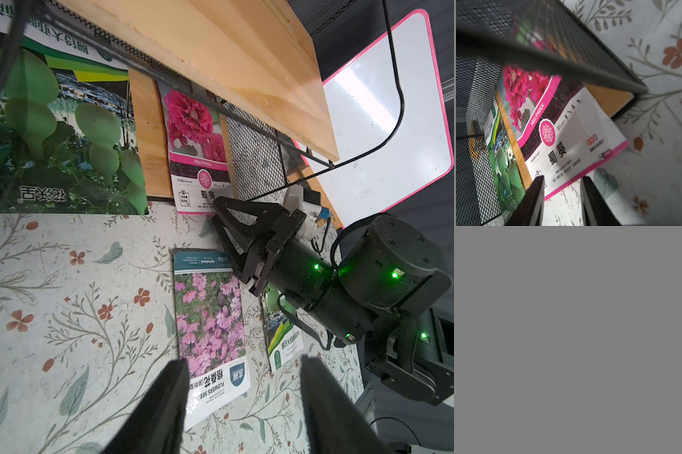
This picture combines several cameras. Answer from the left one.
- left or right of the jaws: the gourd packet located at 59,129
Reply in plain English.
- The lateral correction needed for the gourd packet located at 59,129 is to the left.
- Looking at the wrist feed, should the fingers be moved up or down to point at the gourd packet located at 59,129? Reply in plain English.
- In the wrist camera image, pointing straight at the gourd packet located at 59,129 requires the gripper to move up.
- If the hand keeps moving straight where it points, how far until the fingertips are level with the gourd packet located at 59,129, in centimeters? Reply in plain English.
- Projected onto the approach axis, the distance from the fingertips to the gourd packet located at 59,129 comes to 15.3 centimetres.
